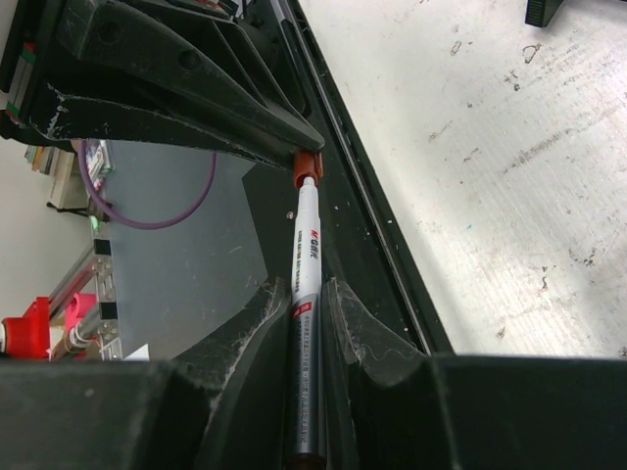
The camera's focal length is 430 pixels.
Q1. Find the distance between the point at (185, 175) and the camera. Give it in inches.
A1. It's about 23.9 in away.

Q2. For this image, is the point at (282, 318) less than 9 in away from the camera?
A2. Yes.

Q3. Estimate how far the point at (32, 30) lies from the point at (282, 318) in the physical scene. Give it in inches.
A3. They're about 5.4 in apart.

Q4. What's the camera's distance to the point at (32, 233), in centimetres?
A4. Maybe 229.8 cm.

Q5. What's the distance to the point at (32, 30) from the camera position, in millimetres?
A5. Roughly 149 mm from the viewpoint.

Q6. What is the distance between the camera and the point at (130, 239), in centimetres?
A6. Approximately 70.7 cm.

